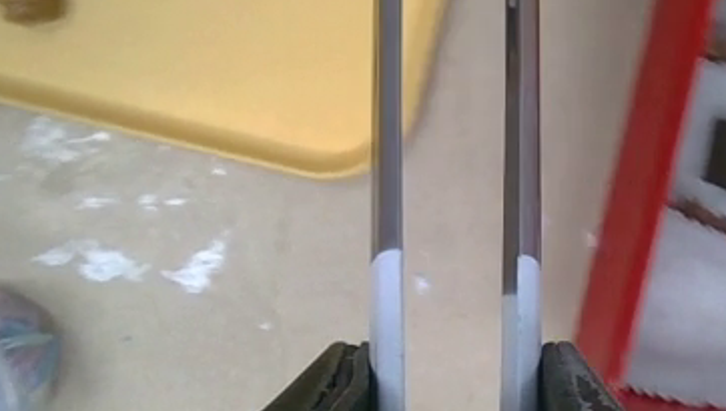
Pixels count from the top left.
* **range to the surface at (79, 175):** 352 mm
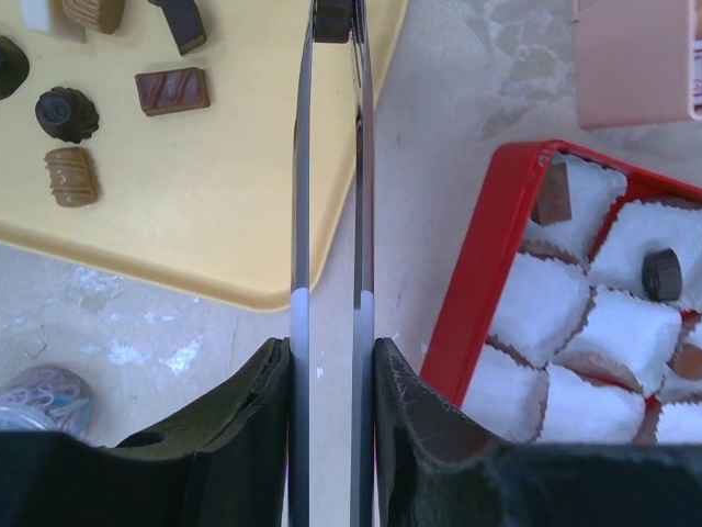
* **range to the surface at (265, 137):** 274 mm
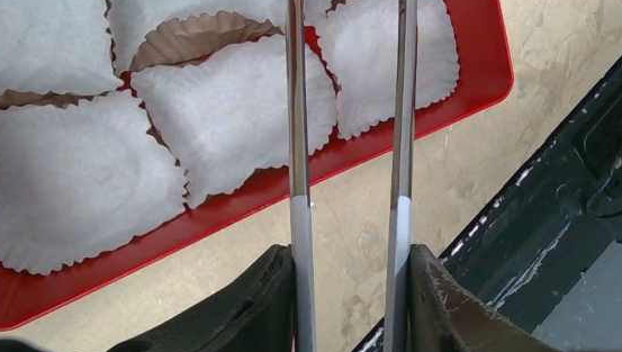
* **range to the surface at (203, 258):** 273 mm
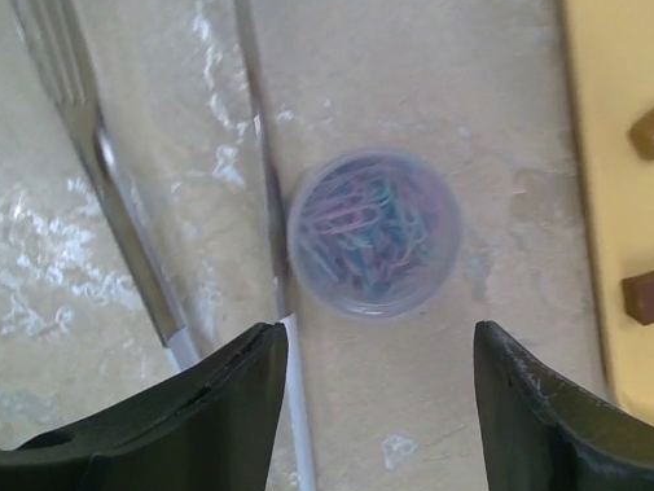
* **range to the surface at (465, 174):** 238 mm
